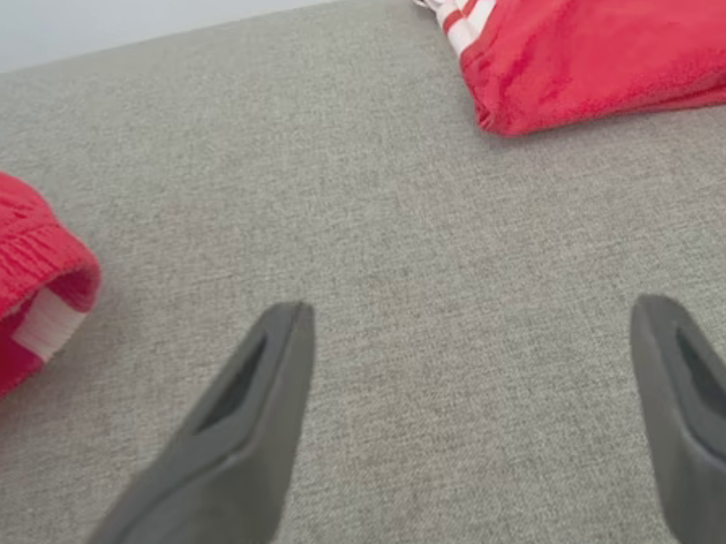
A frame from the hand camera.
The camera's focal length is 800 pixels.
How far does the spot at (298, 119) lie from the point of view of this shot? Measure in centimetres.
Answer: approximately 33.0 centimetres
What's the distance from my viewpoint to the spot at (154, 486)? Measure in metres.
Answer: approximately 0.083 metres
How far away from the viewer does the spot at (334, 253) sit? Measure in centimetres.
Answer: approximately 25.7 centimetres
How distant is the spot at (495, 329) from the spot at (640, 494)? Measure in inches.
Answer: approximately 2.5 inches
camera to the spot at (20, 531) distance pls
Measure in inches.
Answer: approximately 8.1 inches
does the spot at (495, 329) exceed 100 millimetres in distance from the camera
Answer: yes
